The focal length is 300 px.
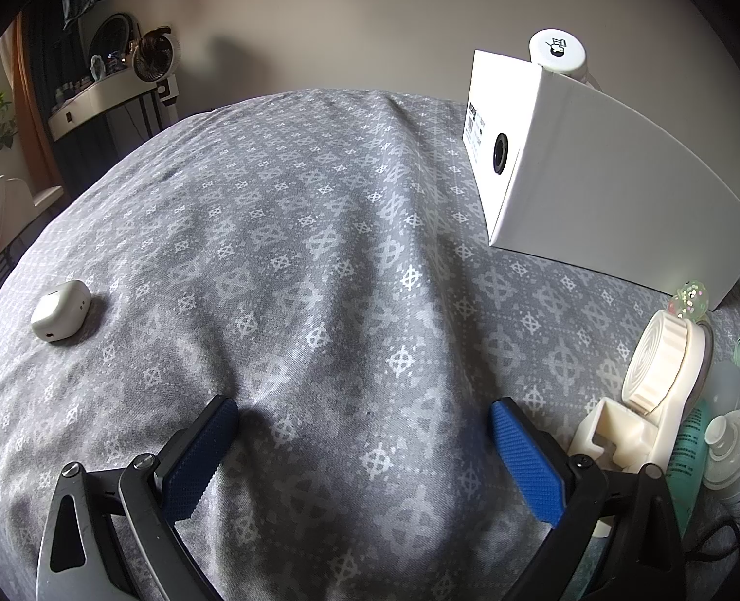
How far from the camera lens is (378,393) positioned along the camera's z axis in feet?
0.35

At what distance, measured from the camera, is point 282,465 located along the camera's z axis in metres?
0.09

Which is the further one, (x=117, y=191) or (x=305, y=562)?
(x=117, y=191)

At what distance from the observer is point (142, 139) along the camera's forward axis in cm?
94.0

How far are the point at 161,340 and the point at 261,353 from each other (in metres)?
0.05

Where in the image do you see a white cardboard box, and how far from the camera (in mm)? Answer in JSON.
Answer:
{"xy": [602, 193], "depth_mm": 122}

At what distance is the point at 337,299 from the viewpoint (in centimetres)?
13.5

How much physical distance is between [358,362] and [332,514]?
0.191 ft

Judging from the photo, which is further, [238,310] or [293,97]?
[293,97]

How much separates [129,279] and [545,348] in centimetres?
23.6

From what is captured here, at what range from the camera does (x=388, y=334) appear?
0.12 m

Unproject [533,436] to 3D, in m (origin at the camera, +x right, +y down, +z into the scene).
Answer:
(0.050, 0.040, 0.074)

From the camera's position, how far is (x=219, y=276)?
0.472 ft

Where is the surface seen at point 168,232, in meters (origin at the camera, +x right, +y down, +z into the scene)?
(-0.140, -0.049, 0.171)

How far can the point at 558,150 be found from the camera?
11.3cm

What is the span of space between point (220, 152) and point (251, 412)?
0.28 metres

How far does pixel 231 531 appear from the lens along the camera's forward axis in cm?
6.9

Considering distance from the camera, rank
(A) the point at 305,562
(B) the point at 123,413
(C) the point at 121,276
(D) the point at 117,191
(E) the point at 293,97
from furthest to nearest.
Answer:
1. (E) the point at 293,97
2. (D) the point at 117,191
3. (C) the point at 121,276
4. (B) the point at 123,413
5. (A) the point at 305,562
